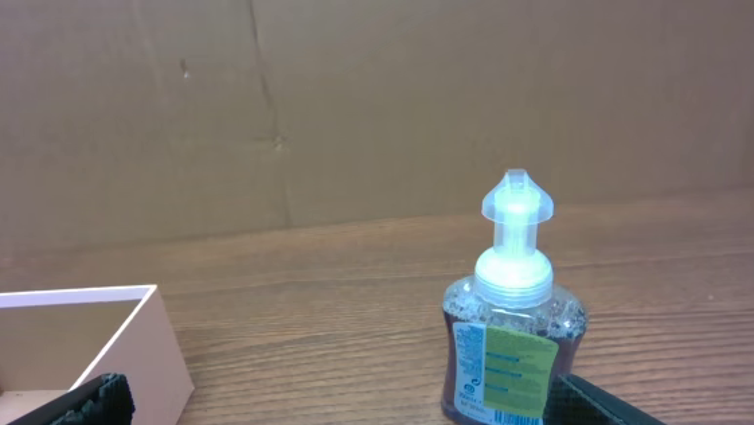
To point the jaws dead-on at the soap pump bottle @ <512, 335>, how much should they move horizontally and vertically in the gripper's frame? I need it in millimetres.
right: 100 mm / down: 78 mm
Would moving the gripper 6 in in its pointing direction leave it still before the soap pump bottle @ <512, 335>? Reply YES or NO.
NO
